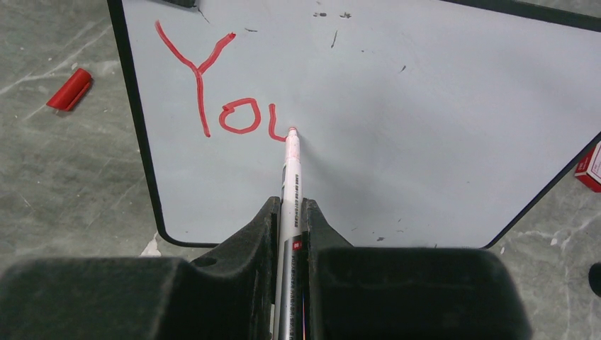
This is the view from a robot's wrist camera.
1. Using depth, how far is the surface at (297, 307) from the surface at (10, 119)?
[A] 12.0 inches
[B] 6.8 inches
A
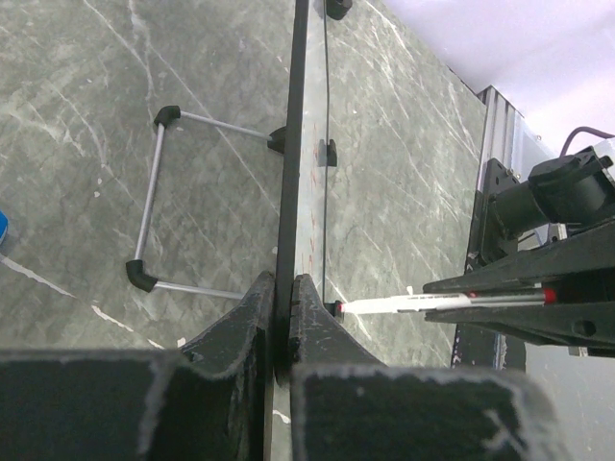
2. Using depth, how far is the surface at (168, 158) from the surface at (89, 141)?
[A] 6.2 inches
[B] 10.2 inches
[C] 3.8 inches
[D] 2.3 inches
D
